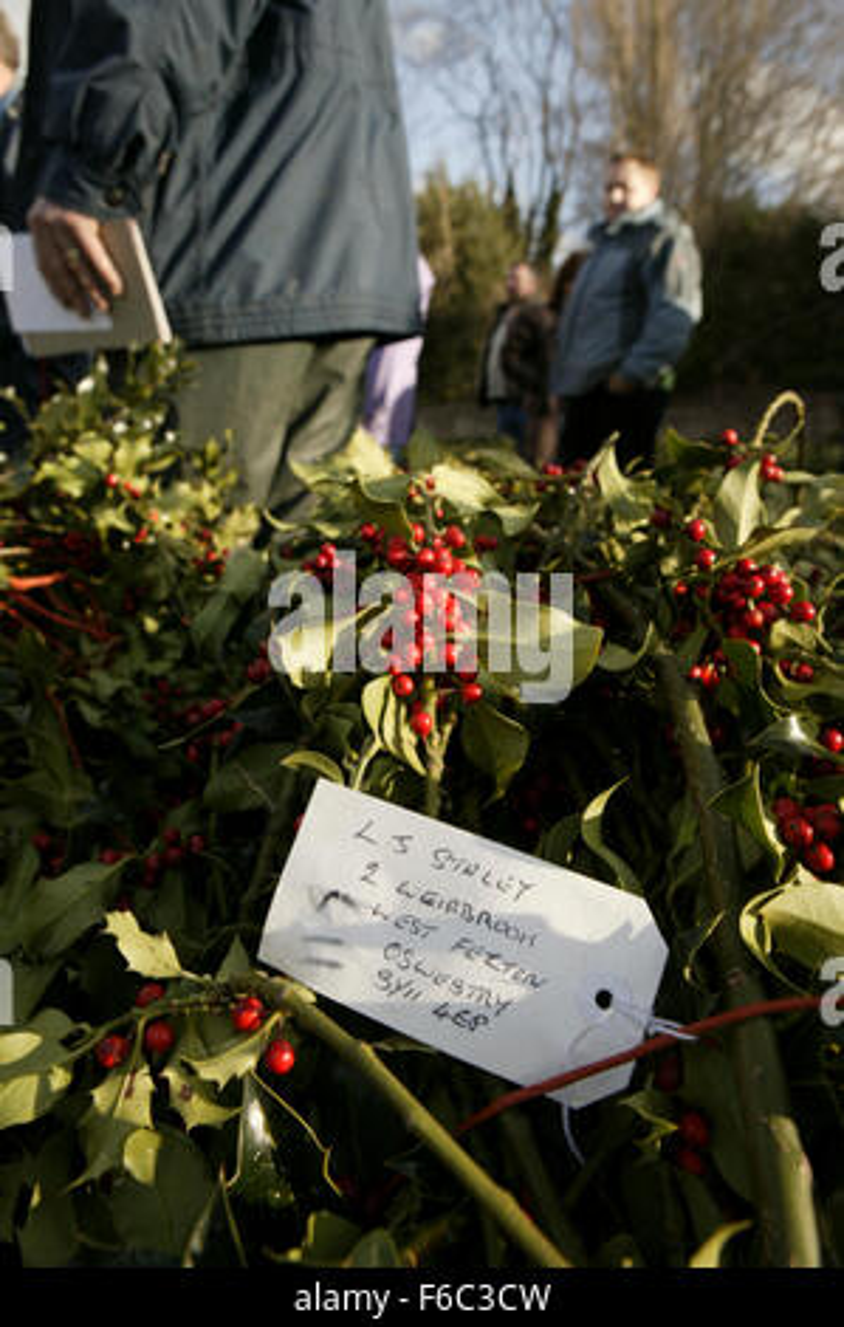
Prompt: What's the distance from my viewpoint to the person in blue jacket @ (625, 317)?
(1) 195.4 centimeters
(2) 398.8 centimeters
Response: 2

